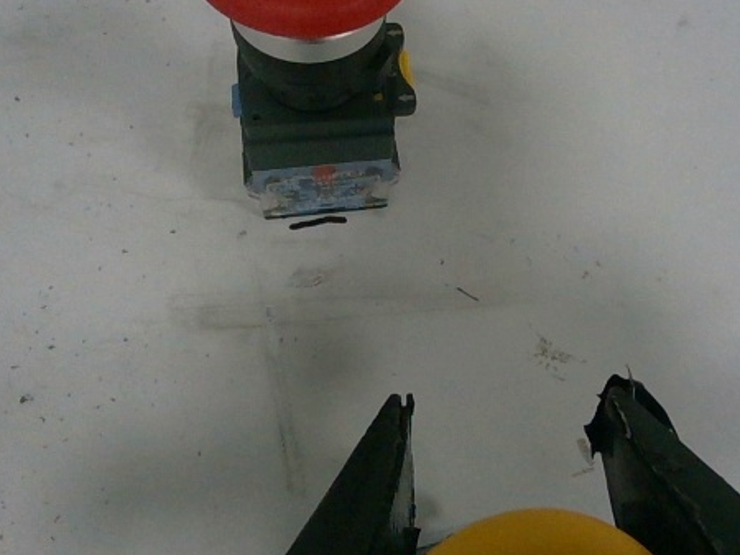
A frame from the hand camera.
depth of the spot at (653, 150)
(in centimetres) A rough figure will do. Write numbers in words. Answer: Eighteen centimetres
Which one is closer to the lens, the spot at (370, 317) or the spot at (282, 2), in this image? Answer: The spot at (282, 2)
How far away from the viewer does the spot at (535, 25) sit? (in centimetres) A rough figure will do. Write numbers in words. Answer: Twenty centimetres
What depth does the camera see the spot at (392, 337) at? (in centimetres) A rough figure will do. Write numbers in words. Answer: Sixteen centimetres
